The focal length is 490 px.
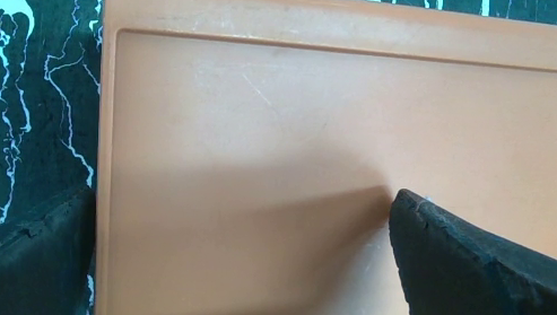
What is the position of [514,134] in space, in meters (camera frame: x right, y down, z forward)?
(0.078, -0.008, 0.164)

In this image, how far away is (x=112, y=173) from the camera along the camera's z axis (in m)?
0.13

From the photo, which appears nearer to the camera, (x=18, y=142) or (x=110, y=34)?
(x=110, y=34)

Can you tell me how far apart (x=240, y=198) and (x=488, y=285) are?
0.07m

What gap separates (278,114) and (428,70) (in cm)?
4.9

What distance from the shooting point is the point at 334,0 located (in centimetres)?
13.5

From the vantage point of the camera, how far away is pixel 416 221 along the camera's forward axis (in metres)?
0.13

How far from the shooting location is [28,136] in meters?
0.25

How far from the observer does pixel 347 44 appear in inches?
5.41

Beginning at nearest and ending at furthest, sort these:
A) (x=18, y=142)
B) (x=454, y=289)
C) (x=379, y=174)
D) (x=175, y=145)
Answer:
(x=454, y=289)
(x=175, y=145)
(x=379, y=174)
(x=18, y=142)

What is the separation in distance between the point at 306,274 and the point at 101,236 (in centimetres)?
6.1

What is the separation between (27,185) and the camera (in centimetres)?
25.0

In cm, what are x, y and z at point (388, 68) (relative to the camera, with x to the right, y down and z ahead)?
(3.2, -2.6, 14.6)

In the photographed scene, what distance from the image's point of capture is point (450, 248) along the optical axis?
0.11 m

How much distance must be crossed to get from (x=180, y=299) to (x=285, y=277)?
0.103 ft

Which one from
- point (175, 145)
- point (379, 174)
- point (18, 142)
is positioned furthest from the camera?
point (18, 142)

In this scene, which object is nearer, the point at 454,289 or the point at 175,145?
the point at 454,289

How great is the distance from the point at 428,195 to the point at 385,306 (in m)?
0.04

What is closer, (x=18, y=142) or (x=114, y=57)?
(x=114, y=57)

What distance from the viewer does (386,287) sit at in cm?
15.9

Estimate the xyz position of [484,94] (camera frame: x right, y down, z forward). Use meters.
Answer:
(0.065, -0.020, 0.158)

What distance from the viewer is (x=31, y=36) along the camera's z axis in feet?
0.79
